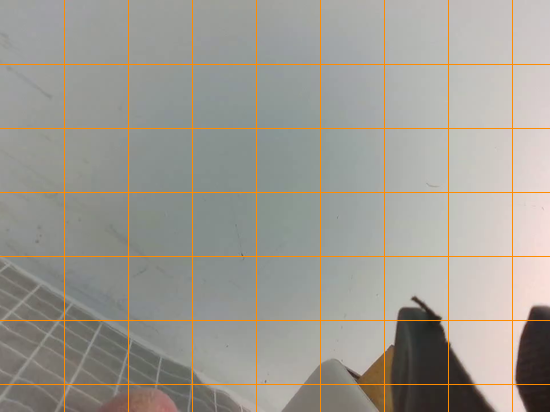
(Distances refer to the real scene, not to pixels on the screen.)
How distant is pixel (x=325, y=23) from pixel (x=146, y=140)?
10.4 inches
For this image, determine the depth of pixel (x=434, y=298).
29.7 inches
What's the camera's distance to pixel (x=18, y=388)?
17.8 inches
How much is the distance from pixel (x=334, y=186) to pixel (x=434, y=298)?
9.1 inches
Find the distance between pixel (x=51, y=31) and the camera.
24.0 inches
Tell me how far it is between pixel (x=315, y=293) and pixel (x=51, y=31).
18.7 inches
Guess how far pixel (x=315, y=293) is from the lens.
29.1 inches
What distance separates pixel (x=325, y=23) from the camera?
24.5 inches
